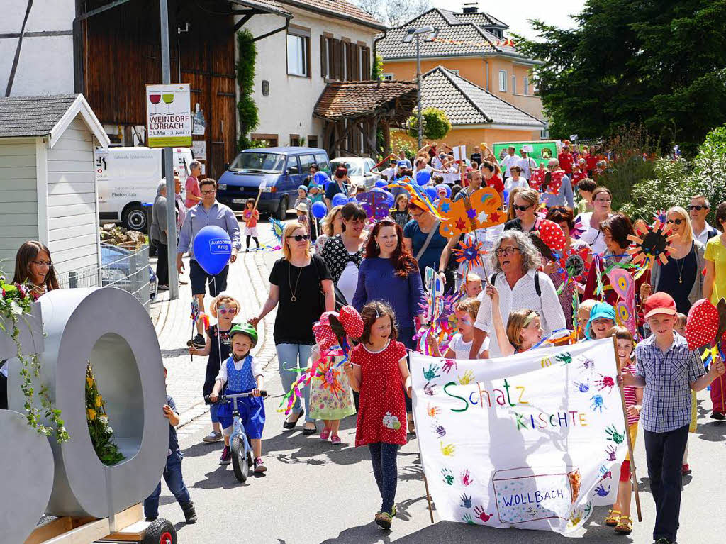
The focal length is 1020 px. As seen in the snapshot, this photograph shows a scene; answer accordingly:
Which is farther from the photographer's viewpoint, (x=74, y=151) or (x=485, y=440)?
(x=74, y=151)

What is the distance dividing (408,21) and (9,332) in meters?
73.2

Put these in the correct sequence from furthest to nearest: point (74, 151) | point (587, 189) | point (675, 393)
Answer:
point (74, 151) → point (587, 189) → point (675, 393)

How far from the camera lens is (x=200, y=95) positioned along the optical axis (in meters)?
31.9

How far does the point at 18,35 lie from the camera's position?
25.0 meters

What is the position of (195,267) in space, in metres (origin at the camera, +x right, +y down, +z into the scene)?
(-1.99, -0.05, 12.09)

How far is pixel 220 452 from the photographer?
8367mm

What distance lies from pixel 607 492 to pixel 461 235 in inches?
155

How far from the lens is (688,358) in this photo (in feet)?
19.6

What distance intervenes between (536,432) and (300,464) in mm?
2391

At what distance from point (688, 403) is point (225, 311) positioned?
3812 mm

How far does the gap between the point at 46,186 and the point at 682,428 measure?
12.6 meters

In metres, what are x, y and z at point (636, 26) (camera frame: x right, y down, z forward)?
(7.87, -7.06, 29.38)

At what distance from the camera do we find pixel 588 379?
6.21 meters

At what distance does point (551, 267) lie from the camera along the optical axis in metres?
9.03

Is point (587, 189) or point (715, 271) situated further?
point (587, 189)

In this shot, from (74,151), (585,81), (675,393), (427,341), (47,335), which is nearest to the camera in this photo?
(47,335)

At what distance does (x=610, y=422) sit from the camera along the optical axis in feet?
20.0

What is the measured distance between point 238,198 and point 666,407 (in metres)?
23.2

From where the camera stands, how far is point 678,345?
6.00 m

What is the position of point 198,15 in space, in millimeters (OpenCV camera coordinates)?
(-5091, -7939, 31641)

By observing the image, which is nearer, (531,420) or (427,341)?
(531,420)

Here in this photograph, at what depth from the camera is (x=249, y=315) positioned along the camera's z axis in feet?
48.9
